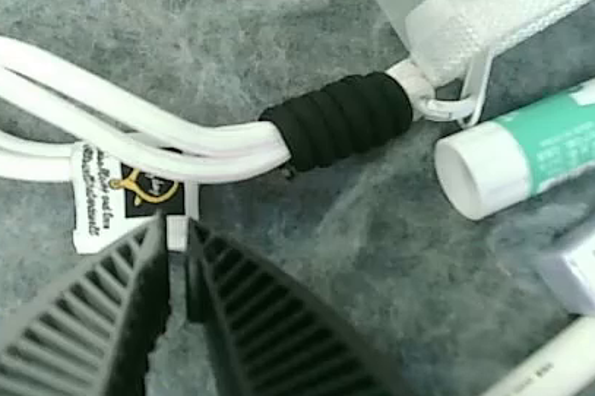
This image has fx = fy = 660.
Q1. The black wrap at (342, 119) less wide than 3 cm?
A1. yes

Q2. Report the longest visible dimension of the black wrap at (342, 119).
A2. Roughly 3.2 cm.

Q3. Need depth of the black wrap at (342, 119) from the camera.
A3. Around 15.5 cm.

